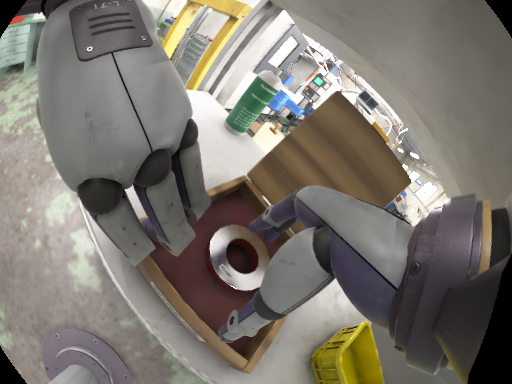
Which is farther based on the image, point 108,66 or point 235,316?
point 235,316

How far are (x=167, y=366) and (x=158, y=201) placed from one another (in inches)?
48.04

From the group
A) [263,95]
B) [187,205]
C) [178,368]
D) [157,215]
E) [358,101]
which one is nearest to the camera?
[157,215]

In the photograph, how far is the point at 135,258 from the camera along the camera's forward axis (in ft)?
0.254

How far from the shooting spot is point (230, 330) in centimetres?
10.1

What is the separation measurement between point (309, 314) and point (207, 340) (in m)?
0.198

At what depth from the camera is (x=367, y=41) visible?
0.657 ft

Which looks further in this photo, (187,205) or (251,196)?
(251,196)

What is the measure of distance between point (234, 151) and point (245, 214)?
175 mm

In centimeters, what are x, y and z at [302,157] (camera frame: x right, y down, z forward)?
(7.5, -5.5, 27.9)

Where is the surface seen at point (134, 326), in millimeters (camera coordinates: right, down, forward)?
(-687, 761, 648)

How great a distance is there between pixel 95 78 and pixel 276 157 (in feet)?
0.902

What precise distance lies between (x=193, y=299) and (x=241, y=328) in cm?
8.9

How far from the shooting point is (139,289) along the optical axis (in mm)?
140

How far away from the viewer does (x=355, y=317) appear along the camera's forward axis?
1.011ft

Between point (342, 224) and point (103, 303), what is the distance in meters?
1.210

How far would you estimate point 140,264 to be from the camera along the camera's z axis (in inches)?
5.58

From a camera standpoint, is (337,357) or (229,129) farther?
(229,129)

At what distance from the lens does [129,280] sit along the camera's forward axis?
5.47 inches

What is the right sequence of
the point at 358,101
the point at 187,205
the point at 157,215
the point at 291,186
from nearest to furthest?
the point at 157,215 < the point at 187,205 < the point at 291,186 < the point at 358,101

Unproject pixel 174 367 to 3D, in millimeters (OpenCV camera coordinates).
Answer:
(-474, 1020, 608)

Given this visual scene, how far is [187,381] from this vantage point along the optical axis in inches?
22.74

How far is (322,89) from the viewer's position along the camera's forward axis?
370.7 cm
